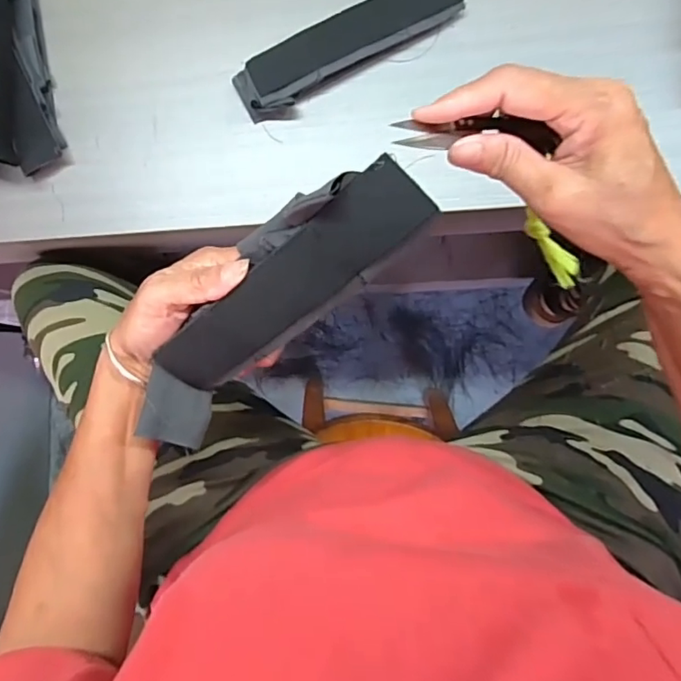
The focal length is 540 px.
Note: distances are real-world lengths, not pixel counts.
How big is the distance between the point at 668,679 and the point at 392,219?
210mm

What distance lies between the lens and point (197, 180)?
0.452 metres

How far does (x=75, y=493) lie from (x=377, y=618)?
0.650 feet

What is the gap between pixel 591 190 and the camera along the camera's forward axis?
0.250m

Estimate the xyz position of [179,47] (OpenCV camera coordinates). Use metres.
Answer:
(-0.154, -0.280, 0.467)

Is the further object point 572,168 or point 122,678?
point 572,168

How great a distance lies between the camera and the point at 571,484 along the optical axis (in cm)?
48.3

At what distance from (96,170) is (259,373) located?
2.487 ft

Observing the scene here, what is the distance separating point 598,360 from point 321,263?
32.3 cm

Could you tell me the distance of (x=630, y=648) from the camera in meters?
0.254

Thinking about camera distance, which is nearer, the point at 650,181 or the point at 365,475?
the point at 650,181

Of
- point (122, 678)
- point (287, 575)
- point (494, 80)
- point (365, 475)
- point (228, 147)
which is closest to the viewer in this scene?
point (122, 678)

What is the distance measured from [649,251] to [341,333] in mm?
935

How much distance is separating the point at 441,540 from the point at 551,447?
22.6cm

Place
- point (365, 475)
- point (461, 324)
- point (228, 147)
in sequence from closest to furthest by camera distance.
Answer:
1. point (365, 475)
2. point (228, 147)
3. point (461, 324)

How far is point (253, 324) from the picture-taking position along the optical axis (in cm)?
30.6

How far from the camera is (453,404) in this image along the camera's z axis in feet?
3.882

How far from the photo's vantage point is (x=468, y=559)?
29.2 cm

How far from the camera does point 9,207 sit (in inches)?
17.74

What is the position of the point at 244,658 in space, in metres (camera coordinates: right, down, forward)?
(-0.042, 0.126, 0.235)

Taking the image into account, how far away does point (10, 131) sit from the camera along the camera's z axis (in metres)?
0.421

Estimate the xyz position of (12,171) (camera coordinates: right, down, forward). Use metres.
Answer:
(-0.305, -0.158, 0.447)

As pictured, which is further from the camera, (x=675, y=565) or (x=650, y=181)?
(x=675, y=565)
